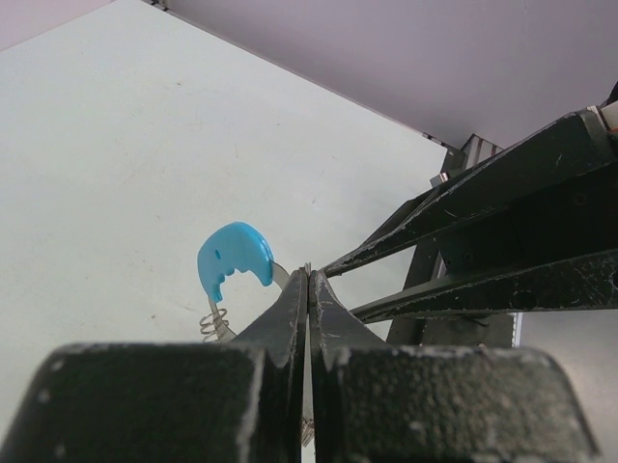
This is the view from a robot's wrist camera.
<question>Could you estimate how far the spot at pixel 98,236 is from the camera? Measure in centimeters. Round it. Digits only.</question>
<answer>45</answer>
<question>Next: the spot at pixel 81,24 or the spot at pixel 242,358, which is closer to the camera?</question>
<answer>spot at pixel 242,358</answer>
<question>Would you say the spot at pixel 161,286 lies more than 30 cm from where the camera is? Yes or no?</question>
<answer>Yes</answer>
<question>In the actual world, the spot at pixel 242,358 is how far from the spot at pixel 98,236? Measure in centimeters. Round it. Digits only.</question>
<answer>48</answer>
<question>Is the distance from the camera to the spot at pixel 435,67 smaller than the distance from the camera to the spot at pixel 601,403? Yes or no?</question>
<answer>No</answer>
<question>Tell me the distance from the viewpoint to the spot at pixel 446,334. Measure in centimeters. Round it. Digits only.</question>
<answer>48</answer>
